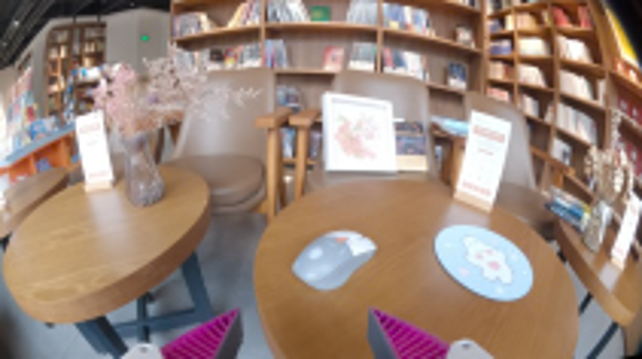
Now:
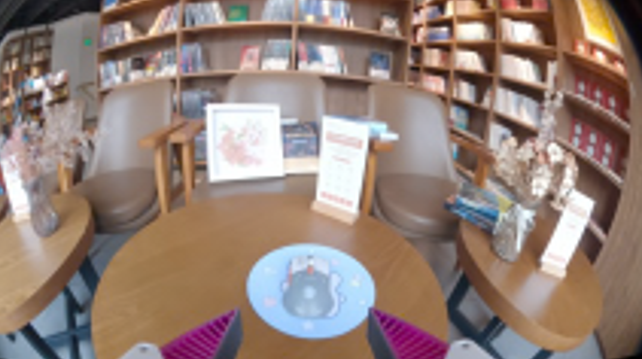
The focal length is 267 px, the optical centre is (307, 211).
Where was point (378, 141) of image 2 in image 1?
hidden
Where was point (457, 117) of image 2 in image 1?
[522, 131]
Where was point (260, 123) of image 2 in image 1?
[373, 118]
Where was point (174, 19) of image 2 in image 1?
[256, 14]
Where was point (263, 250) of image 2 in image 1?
[435, 229]
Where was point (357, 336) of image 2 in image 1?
[531, 298]
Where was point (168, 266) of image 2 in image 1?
hidden
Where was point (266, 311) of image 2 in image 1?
[465, 279]
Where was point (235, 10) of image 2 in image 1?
[317, 11]
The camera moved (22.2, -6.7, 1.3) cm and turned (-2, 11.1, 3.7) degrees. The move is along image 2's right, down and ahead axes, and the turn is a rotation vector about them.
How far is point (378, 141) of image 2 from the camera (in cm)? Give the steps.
Same point in image 1: hidden, so can't triangulate
Depth ≈ 81.0 cm
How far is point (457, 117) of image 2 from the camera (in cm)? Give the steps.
Same point in image 1: (522, 131)
Lens distortion: too large to triangulate
Depth ≈ 265.0 cm
